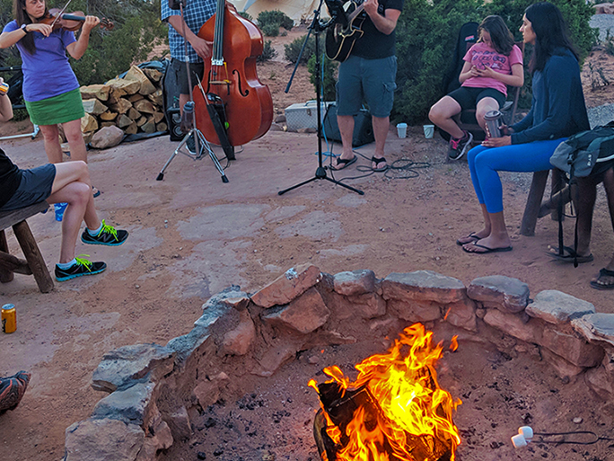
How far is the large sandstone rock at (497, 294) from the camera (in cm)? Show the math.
Opposite edges: (469, 284), (528, 299)
Real size ≈ 25.8 cm
Size in the image = √((528 − 469)² + (299 − 284)²) = 61 px
Focal length ≈ 640 px
Depth = focal length × real size / size in the image = 640 × 25.8 / 61 = 270.7 cm
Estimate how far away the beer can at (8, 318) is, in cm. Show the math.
Opposite edges: (8, 303), (9, 333)
Real size ≈ 15.7 cm
Size in the image = √((9 − 8)² + (333 − 303)²) = 30 px
Depth = focal length × real size / size in the image = 640 × 15.7 / 30 = 334.9 cm
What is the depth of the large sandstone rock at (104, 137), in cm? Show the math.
Opposite edges: (89, 142), (124, 136)
Real size ≈ 38.5 cm
Size in the image = √((124 − 89)² + (142 − 136)²) = 36 px
Depth = focal length × real size / size in the image = 640 × 38.5 / 36 = 684.4 cm
